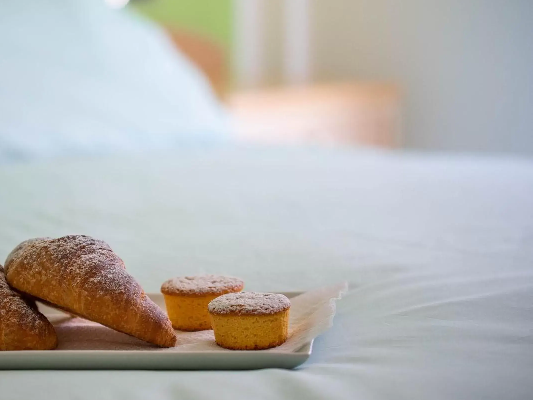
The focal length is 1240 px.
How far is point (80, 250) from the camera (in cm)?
90.5
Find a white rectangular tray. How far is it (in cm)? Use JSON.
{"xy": [97, 352], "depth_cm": 85.4}
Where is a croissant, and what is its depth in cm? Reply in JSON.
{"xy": [87, 284], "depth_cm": 87.9}
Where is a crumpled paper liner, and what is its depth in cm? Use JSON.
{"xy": [107, 339], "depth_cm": 90.9}
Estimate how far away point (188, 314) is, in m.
0.934
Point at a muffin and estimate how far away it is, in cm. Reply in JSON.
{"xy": [195, 299], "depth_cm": 92.7}
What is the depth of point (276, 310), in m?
0.862
